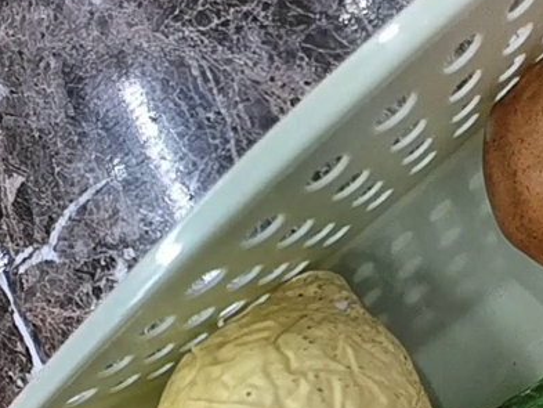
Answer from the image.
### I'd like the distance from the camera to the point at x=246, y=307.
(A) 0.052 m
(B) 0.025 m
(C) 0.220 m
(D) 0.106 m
(D)

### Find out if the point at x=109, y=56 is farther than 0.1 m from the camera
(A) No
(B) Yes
(B)

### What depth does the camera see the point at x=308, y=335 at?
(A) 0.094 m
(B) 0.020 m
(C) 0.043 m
(A)

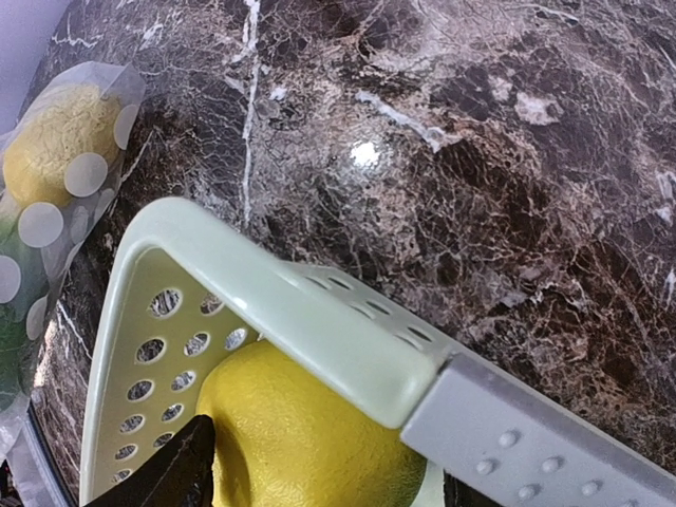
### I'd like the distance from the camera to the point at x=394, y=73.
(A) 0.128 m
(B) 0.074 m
(A)

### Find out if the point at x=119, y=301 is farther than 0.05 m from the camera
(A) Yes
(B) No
(A)

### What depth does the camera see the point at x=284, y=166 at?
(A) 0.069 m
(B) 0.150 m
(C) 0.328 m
(B)

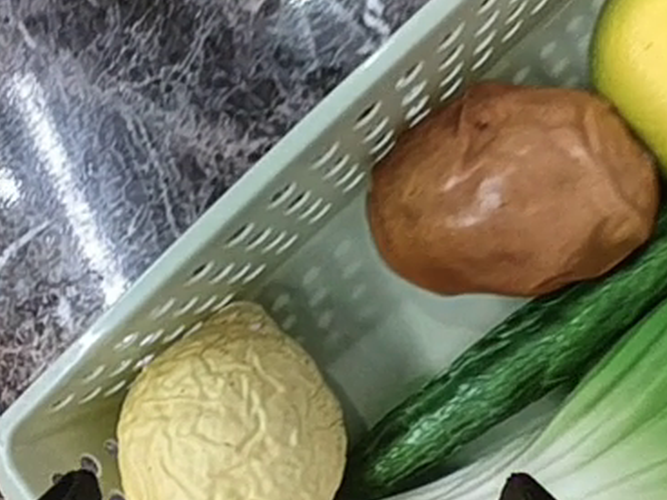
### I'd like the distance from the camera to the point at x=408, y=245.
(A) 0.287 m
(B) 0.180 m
(B)

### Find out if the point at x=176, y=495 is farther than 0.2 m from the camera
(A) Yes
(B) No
(B)

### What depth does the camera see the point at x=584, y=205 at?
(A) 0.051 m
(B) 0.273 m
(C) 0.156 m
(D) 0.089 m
(C)

